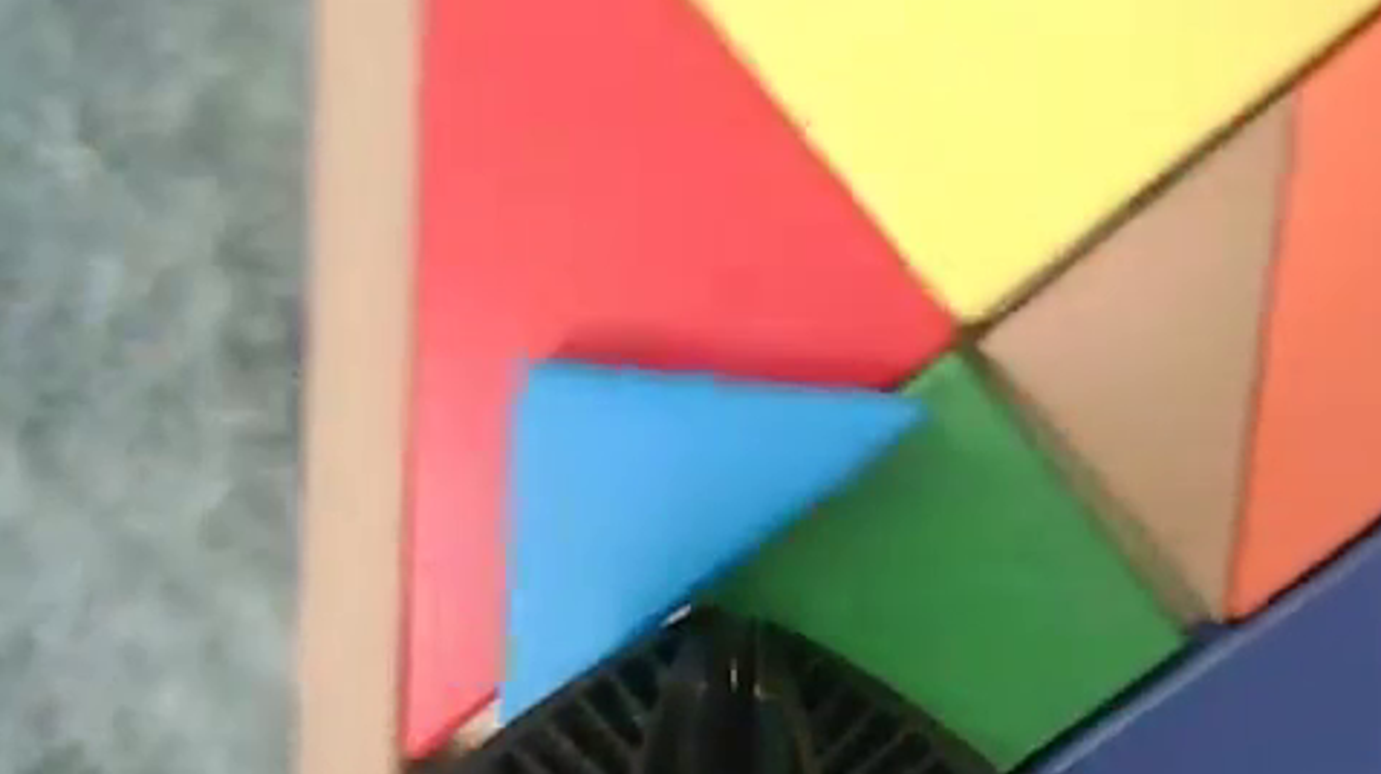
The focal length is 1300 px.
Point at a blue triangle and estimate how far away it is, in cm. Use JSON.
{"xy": [639, 501], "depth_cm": 12.8}
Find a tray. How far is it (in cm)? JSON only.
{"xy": [351, 333], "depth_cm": 13.3}
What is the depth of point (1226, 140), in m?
0.126
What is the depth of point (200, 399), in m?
0.134
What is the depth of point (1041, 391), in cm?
13.0
